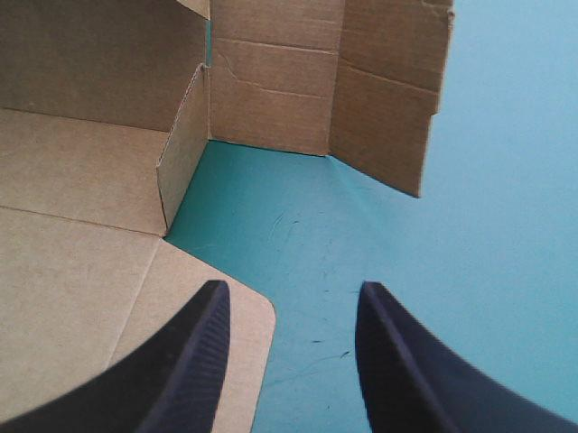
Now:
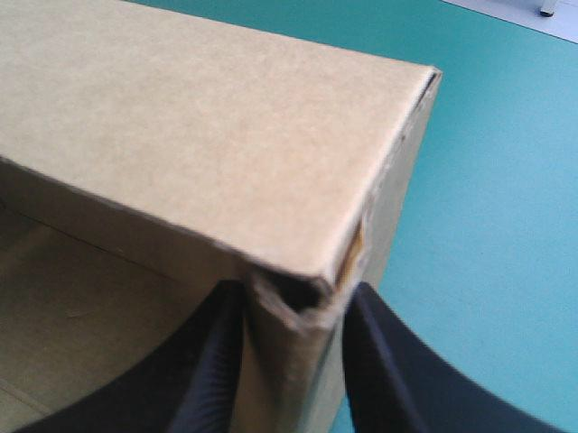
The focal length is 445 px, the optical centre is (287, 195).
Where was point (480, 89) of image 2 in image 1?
out of view
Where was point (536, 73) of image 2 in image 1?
out of view
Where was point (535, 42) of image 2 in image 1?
out of view
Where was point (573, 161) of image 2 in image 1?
out of view
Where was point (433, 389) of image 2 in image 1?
on the gripper
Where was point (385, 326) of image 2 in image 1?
on the gripper
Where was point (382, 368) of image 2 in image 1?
on the gripper
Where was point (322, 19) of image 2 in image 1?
out of view
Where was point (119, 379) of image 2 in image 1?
on the gripper
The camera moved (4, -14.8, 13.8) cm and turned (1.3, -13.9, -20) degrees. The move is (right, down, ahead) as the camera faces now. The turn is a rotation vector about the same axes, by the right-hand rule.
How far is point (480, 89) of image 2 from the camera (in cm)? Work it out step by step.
Same point in image 1: out of view, so can't triangulate
Depth ≈ 38.4 cm
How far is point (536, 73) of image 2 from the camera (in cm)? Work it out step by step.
Same point in image 1: out of view, so can't triangulate
Depth ≈ 39.1 cm
